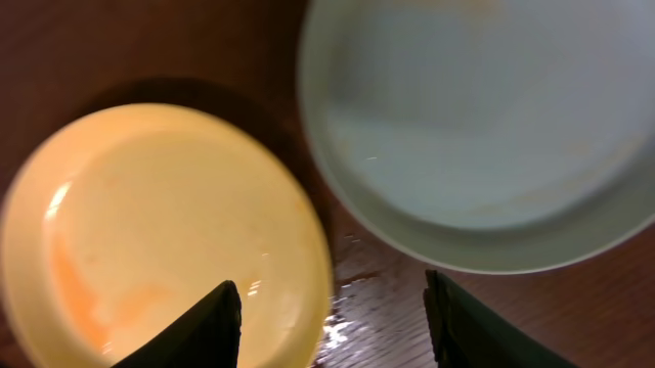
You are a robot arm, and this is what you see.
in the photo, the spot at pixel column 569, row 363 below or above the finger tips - below
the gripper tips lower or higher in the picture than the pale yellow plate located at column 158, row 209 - lower
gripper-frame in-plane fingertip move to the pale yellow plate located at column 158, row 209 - left: 9.6 centimeters; down: 2.1 centimeters
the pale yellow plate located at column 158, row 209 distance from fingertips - 13.5 centimeters
